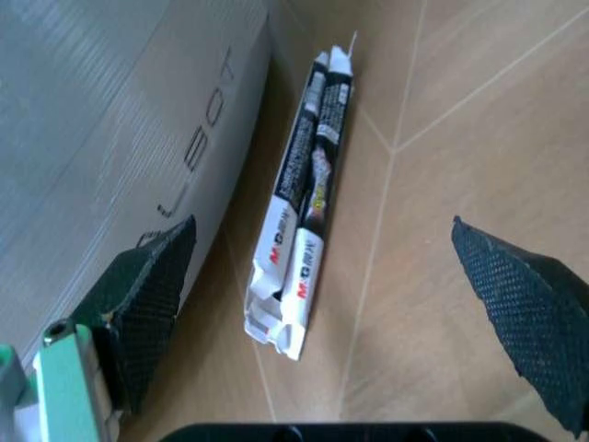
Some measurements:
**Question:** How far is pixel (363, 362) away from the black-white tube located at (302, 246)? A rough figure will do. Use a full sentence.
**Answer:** The real-world distance between pixel (363, 362) and the black-white tube located at (302, 246) is approximately 7 centimetres.

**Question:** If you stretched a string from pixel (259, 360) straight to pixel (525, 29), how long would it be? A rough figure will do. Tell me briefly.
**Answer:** The straight-line distance between pixel (259, 360) and pixel (525, 29) is 29 centimetres.

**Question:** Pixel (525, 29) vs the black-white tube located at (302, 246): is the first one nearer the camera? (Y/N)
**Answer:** N

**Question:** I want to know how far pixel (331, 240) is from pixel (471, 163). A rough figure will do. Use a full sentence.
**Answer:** Taking depth into account, pixel (331, 240) and pixel (471, 163) are 11 centimetres apart.

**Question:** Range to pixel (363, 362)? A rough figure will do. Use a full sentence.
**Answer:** From where the picture was taken, pixel (363, 362) is about 18 centimetres away.

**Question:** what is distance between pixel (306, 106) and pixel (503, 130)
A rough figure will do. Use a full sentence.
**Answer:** The real-world distance between pixel (306, 106) and pixel (503, 130) is approximately 14 centimetres.

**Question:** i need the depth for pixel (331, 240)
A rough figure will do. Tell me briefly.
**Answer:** The camera depth at pixel (331, 240) is 22 centimetres.

